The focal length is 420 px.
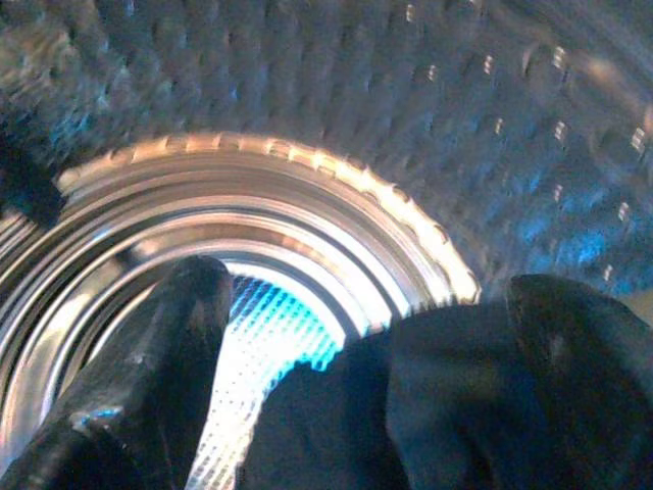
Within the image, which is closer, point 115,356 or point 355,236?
point 115,356

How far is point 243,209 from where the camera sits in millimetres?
536

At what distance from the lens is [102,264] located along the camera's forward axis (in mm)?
496

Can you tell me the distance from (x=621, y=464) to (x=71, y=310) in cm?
54.4

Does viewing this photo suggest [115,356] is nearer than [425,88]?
Yes

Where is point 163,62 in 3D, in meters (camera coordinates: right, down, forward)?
(-0.154, -0.166, 0.381)

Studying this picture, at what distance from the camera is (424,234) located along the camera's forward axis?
0.500 m

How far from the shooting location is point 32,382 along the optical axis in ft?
1.486

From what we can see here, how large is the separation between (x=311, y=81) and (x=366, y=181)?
0.501 feet

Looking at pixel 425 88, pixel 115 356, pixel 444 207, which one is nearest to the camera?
pixel 115 356

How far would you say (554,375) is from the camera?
79 millimetres

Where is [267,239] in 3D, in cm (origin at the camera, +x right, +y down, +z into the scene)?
(-8.1, -0.4, 53.8)

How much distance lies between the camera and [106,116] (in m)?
0.437

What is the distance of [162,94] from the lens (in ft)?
1.391

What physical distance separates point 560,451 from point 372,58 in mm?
329

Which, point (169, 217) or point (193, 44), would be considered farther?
point (169, 217)

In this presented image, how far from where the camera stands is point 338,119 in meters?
0.443

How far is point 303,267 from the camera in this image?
0.535 metres

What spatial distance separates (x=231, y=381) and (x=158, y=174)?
0.272 metres

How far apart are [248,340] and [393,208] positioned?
9.70 inches

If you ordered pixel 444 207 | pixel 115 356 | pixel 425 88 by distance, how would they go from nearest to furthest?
pixel 115 356 < pixel 425 88 < pixel 444 207

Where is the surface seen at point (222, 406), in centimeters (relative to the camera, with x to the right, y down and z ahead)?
(-13.3, 20.4, 51.1)

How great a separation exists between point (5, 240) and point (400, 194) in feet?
1.432
